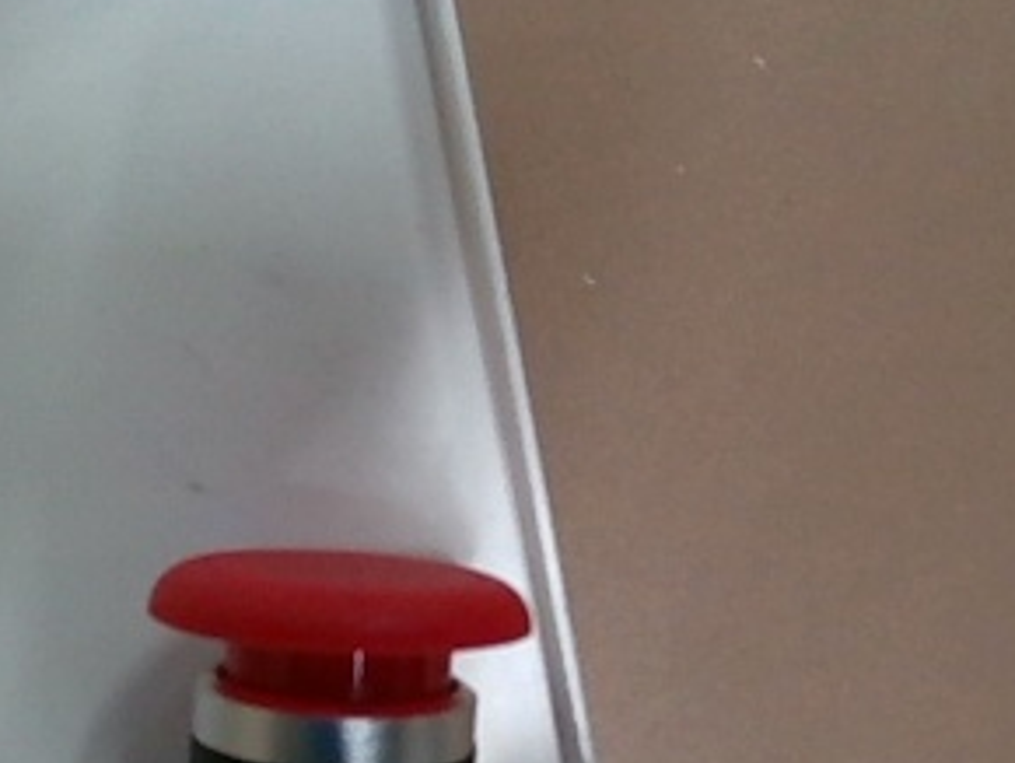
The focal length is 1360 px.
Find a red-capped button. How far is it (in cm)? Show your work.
Pixel: (344, 631)
Edge pixels: (161, 622), (507, 641)
Apparent size = sqrt((507 - 161)**2 + (641 - 622)**2) = 347 px
Actual size ~ 3.5 cm
Depth = focal length * actual size / apparent size = 1360 * 3.5 / 347 = 13.7 cm
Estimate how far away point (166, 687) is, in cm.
15.8
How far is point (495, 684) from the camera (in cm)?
16.0
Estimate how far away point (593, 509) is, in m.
0.303
